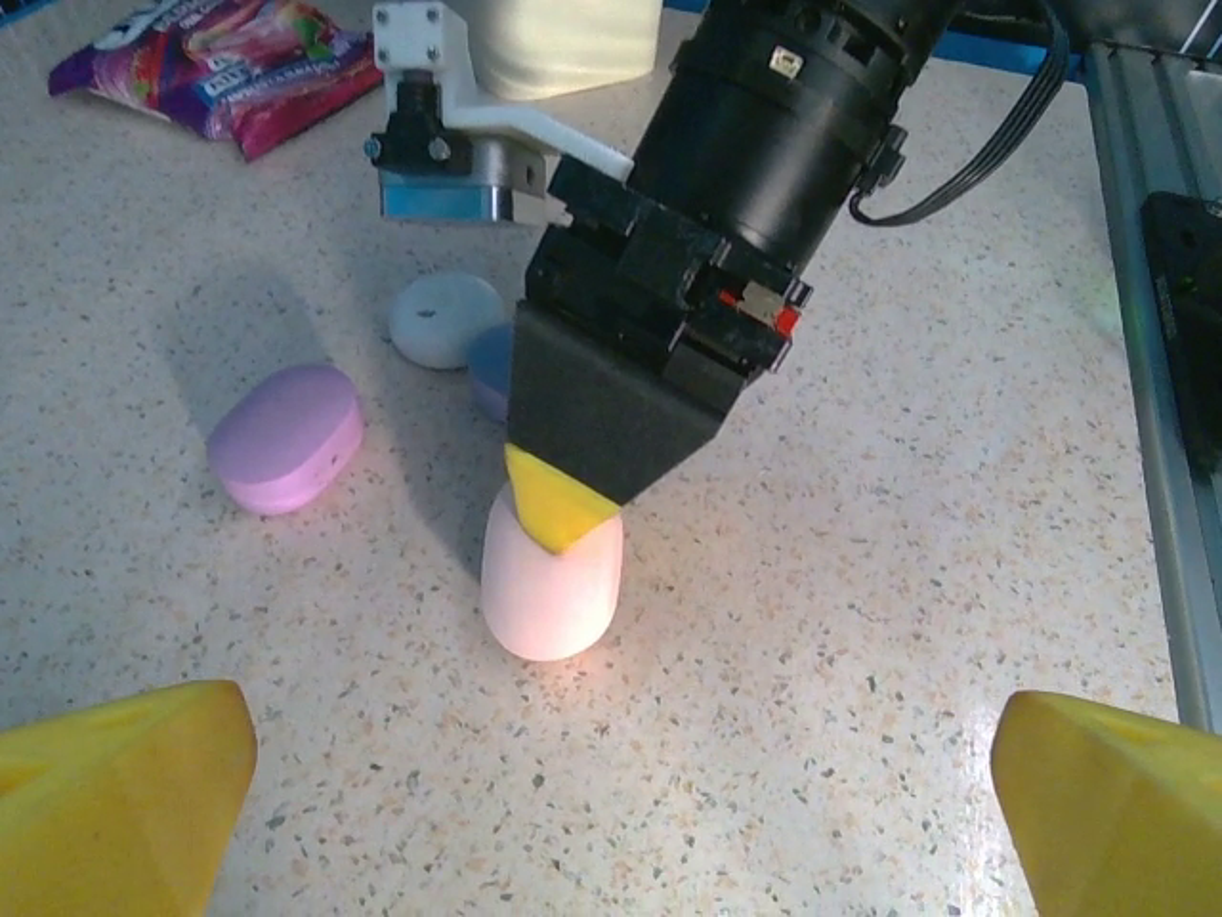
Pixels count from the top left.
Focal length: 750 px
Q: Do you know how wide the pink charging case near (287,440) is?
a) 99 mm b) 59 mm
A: b
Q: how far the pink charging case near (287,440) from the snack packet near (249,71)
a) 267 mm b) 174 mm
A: a
